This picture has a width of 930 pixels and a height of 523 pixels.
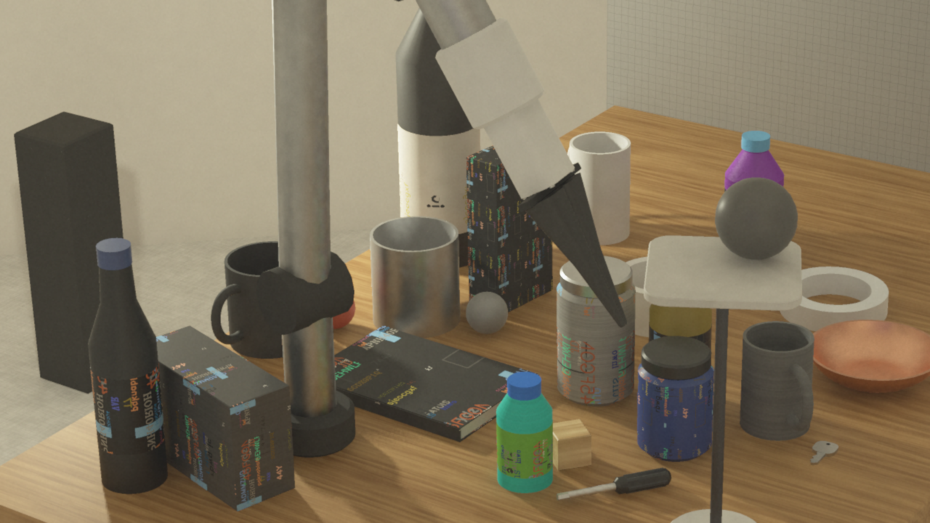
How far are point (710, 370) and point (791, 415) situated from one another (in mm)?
96

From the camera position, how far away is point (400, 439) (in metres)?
2.12

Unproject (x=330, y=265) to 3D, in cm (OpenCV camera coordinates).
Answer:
(-12.1, 0.4, 205.0)

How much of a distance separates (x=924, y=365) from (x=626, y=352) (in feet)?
0.98

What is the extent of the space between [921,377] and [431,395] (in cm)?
46.4

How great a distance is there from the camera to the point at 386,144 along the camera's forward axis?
15.289 feet

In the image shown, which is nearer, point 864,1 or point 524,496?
point 524,496

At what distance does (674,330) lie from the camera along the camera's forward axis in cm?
211.1

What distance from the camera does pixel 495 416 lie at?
2.15m

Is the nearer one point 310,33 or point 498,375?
point 310,33

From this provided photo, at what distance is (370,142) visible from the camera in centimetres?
465.4

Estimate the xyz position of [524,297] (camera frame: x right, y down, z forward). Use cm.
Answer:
(6.2, 3.8, 237.2)

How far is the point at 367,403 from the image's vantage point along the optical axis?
7.106 feet

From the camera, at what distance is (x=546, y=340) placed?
7.544 feet

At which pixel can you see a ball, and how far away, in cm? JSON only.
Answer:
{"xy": [756, 218], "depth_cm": 180.8}

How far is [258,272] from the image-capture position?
232.2 centimetres

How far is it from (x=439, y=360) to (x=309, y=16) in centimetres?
44.9

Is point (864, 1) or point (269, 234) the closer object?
point (864, 1)
